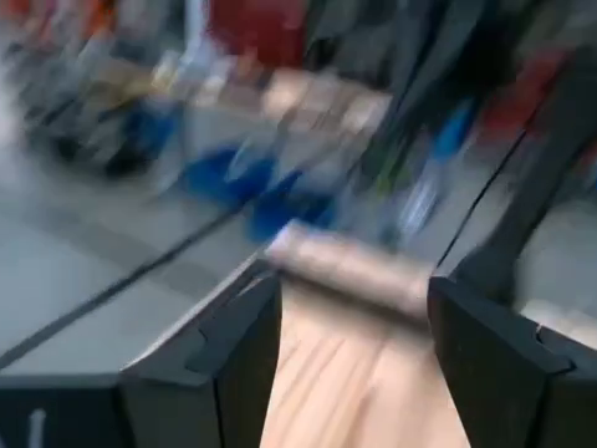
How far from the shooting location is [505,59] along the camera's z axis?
0.22 meters

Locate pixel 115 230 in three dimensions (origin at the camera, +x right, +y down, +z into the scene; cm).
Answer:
(-101.9, 3.9, 229.3)

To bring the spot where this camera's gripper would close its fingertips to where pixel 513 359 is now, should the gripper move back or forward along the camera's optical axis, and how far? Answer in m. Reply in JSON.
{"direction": "back", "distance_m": 0.044}

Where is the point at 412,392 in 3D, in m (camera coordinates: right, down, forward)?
(0.149, 0.220, 0.514)

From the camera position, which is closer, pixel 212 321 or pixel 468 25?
pixel 212 321

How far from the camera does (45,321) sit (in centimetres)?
168.7

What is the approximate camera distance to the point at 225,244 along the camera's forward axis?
225.8 cm

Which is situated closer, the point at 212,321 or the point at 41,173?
the point at 212,321

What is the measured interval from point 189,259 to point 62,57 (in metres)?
1.56

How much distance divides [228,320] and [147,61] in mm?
2563

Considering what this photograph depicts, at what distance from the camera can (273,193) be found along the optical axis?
2.43 meters

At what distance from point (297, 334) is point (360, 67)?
0.42 meters

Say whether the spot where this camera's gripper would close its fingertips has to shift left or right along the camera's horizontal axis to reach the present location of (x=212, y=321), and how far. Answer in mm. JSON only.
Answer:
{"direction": "left", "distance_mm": 33}

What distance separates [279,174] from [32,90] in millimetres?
1776

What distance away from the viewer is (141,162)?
3.06 metres

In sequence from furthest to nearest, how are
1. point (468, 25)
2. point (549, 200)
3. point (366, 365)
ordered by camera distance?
point (366, 365) → point (549, 200) → point (468, 25)

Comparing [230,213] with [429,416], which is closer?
[429,416]

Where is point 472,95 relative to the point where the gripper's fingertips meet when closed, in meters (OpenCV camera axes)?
(0.082, -0.093, 0.114)

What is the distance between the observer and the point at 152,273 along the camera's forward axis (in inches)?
78.79

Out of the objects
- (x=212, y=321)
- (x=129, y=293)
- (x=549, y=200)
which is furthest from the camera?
(x=129, y=293)

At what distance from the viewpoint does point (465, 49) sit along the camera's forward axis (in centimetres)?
21.1

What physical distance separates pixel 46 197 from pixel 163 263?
106.7 cm

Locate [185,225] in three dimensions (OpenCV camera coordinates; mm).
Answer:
(-655, 11, 2394)

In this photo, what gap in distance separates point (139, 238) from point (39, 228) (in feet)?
1.82

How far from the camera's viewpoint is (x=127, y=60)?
2386mm

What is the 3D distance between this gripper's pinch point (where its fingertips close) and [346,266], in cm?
61.4

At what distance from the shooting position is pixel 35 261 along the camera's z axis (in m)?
2.02
